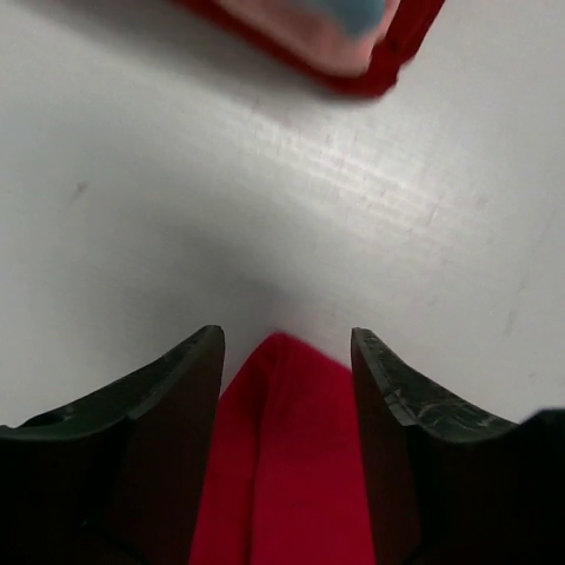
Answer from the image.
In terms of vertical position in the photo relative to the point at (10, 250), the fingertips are further down.
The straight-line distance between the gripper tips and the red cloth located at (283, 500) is 12.1 cm.
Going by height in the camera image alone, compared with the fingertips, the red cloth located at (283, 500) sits lower.
